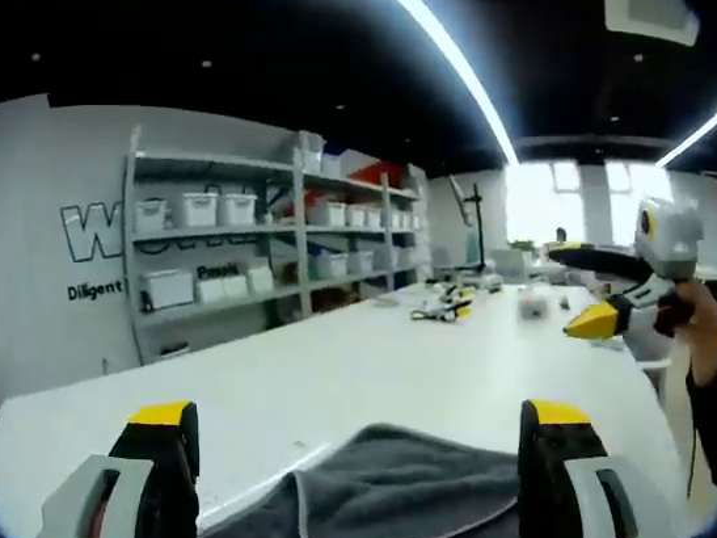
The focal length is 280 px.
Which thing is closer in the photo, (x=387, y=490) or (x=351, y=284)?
(x=387, y=490)

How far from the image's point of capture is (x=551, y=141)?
146.16 inches

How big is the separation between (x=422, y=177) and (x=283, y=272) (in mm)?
3432

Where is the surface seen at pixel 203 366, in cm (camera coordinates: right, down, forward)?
(-43.2, 26.8, 65.5)

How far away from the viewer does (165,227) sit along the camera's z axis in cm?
171.5

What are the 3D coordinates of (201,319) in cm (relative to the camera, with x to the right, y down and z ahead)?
(-149.2, 46.4, 230.5)

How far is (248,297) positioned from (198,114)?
199.7cm

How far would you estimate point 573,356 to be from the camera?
20.70 inches

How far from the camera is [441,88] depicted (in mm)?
2650

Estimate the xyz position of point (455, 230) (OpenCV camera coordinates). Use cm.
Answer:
(198.2, -80.3, 541.8)

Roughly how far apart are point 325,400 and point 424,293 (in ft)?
3.856

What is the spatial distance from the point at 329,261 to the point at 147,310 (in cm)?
192.1

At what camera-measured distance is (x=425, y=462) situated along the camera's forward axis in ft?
0.995

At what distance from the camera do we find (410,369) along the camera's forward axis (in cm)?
61.4

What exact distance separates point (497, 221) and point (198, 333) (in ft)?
17.725

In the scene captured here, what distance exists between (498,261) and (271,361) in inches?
104.59

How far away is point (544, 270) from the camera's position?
8.549 feet

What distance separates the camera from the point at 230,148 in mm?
2565

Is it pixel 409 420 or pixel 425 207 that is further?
pixel 425 207

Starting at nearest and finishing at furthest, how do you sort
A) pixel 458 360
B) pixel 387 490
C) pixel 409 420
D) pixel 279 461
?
pixel 387 490
pixel 279 461
pixel 409 420
pixel 458 360

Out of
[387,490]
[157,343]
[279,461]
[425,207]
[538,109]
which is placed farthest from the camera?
[425,207]

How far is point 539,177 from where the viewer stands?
443.5cm

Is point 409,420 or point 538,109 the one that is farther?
point 538,109
